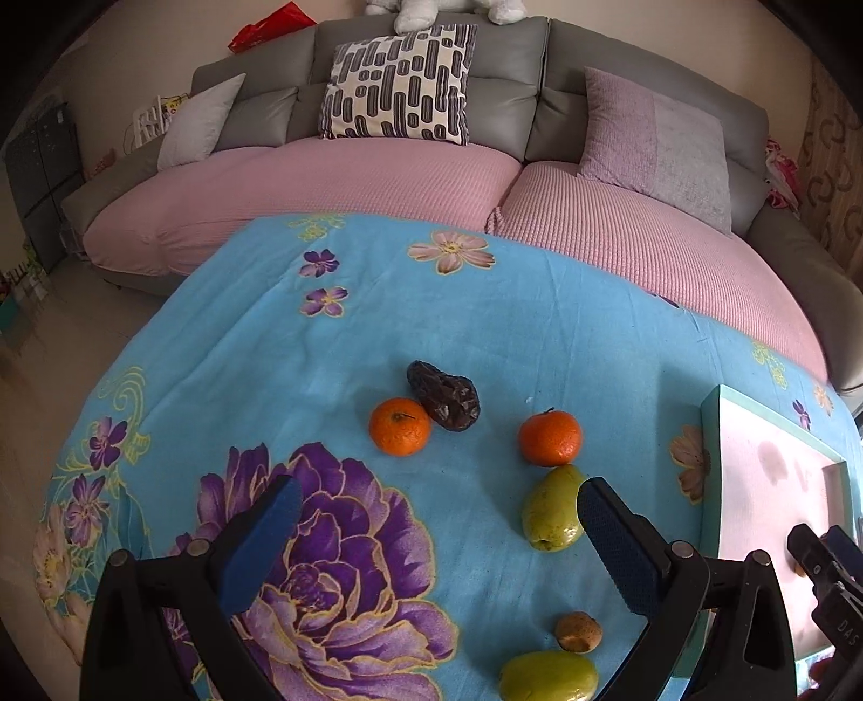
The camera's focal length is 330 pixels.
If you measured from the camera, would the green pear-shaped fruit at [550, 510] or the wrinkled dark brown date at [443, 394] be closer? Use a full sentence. Weighing the green pear-shaped fruit at [550, 510] against the wrinkled dark brown date at [443, 394] for camera distance, the nearer is the green pear-shaped fruit.
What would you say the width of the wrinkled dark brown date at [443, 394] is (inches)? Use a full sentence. Measured across, the wrinkled dark brown date at [443, 394] comes to 1 in.
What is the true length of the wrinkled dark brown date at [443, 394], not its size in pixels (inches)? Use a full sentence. The object referred to as the wrinkled dark brown date at [443, 394] is roughly 2 in long.
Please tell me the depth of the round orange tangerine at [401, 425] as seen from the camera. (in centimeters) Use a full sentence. Measured from the camera, the round orange tangerine at [401, 425] is 19 cm away.
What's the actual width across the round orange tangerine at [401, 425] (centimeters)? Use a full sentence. To fit around the round orange tangerine at [401, 425], the fingers should spread 4 cm.
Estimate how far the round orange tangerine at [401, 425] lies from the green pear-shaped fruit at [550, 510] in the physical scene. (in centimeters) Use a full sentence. Measured in 3D, the distance from the green pear-shaped fruit at [550, 510] to the round orange tangerine at [401, 425] is 10 cm.
